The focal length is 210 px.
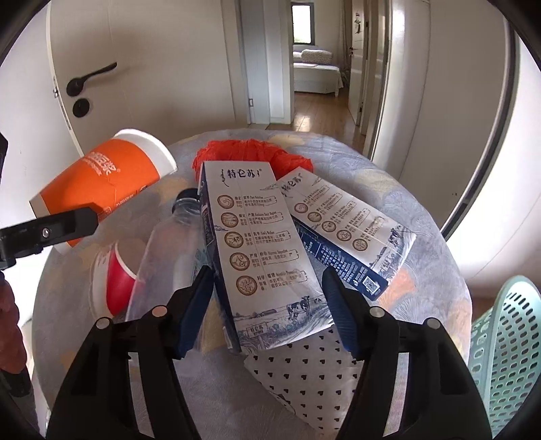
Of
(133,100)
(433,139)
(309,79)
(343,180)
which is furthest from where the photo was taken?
(309,79)

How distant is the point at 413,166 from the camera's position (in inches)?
31.87

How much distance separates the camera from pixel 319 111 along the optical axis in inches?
99.68

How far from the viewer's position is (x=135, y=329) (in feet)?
0.203

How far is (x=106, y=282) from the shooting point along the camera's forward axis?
134mm

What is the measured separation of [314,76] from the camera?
2.852 metres

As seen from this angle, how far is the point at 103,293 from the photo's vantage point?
0.432 ft

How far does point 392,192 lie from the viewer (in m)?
0.215

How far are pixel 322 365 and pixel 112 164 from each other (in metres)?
0.201

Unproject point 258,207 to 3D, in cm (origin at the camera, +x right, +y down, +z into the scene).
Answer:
(-0.7, -0.7, 12.9)

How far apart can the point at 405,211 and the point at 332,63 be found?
4.889m

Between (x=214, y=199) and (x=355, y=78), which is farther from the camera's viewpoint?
(x=355, y=78)

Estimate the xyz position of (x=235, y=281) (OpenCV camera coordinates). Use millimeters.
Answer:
(-17, 30, 98)

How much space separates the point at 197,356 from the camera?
0.124m

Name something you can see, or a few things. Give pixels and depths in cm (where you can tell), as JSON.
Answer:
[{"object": "pale green perforated basket", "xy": [507, 352]}, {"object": "red paper cup", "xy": [115, 281], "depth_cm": 13.5}, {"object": "clear plastic bottle", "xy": [169, 250]}, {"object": "round table", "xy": [422, 217], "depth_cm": 18.8}]

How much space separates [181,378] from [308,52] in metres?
4.851

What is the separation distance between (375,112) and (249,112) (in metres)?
1.638

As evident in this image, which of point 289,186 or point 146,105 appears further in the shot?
point 146,105
